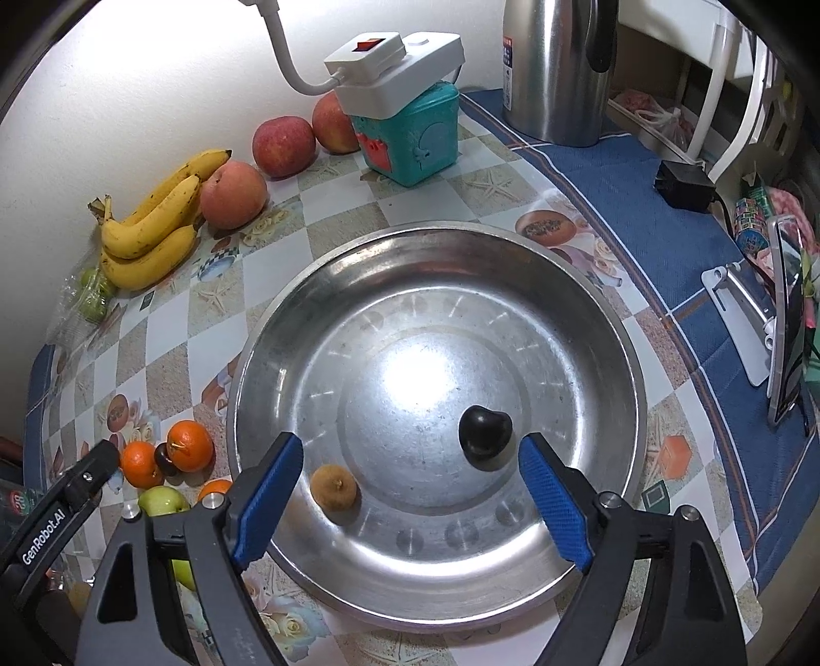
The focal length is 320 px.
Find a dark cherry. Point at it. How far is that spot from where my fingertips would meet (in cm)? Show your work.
Where the fingertips would meet: at (411, 439), depth ≈ 12.9 cm
Dark cherry: at (485, 431), depth ≈ 15.3 cm
Ahead = object depth - fingertip depth = 15.3 - 12.9 = 2.4 cm
Right of the fingertips ≈ 3.8 cm
Down from the fingertips ≈ 0.3 cm
Distance = √(ahead² + right² + down²) = √(2.4² + 3.8² + 0.3²) = 4.5 cm
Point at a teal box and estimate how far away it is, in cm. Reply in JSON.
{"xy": [410, 136], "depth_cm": 20.8}
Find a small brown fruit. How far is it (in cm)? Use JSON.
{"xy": [333, 487], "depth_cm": 15.4}
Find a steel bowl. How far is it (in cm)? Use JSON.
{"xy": [590, 318], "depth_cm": 16.3}
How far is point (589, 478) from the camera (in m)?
0.144
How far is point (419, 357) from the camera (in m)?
0.198
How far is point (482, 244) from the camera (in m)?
0.190
